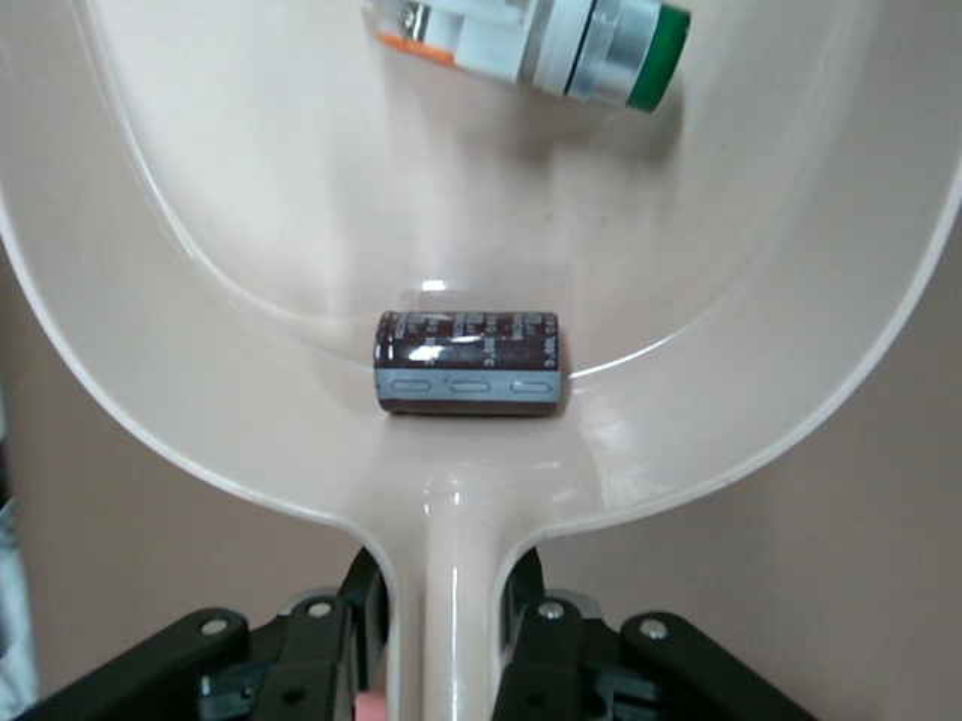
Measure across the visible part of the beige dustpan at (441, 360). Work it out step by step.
Physical size: about 19.5 cm
Edges: (65, 360), (878, 360)
Size in pixels = 878 - 65 = 813 px
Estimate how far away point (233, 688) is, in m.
0.105
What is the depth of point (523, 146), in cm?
18.4
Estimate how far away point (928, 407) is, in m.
0.300
